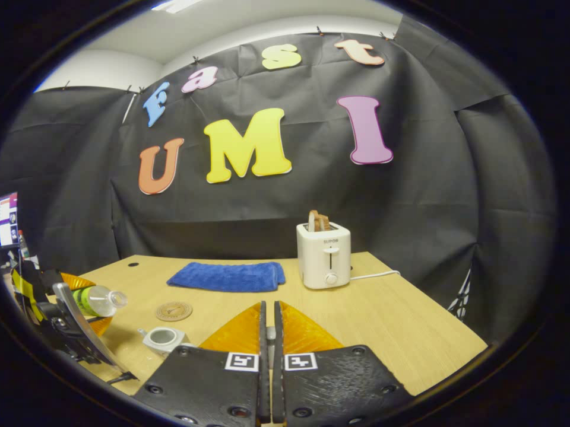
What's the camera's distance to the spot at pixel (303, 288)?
18.1 in
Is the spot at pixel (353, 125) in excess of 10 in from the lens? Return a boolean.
True
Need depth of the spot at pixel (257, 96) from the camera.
27.1 in
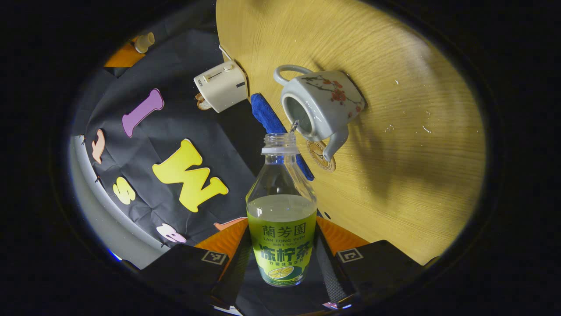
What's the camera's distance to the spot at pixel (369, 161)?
6.1 in
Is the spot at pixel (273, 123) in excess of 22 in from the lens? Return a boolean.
False
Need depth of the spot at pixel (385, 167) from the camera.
5.2 in
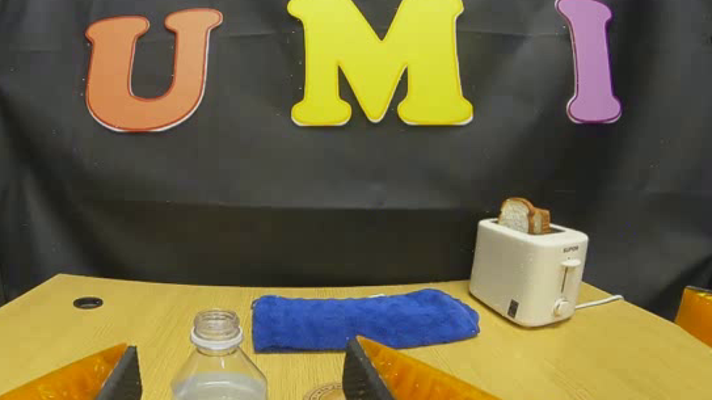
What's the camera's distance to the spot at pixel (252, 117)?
29.0 in
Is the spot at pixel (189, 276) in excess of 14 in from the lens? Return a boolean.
True
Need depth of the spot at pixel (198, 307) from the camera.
25.0 in
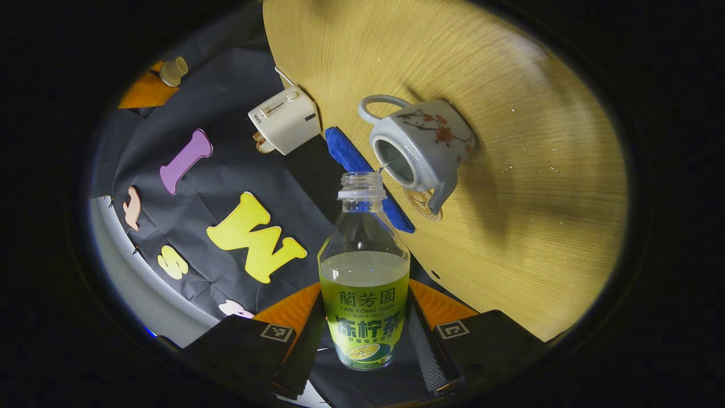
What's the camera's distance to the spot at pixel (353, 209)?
3.9 in
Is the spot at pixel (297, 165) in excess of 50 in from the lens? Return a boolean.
False
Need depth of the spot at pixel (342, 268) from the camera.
3.6 in
